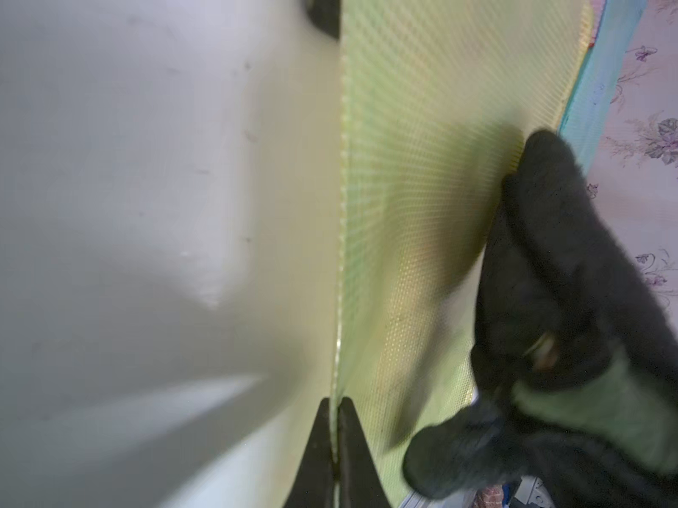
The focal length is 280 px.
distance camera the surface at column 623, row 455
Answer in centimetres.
10.6
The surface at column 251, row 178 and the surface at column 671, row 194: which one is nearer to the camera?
surface at column 251, row 178
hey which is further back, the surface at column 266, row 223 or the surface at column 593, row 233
surface at column 593, row 233
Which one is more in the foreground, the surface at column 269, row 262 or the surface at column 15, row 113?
surface at column 15, row 113
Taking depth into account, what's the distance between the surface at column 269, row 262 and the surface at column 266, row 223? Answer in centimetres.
1.1
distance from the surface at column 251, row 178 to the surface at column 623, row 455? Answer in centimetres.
15.8
